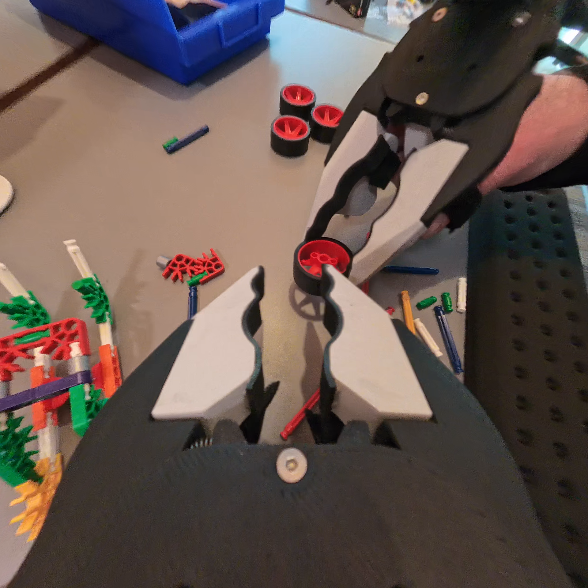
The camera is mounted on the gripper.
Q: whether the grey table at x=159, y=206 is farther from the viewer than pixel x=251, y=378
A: Yes.
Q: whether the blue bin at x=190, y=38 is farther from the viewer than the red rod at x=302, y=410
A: Yes.
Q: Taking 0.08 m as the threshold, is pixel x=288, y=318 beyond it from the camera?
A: Yes.
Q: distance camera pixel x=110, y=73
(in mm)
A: 300 mm.
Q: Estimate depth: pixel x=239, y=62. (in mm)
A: 340 mm.
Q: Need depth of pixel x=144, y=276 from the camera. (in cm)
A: 20.1 cm.
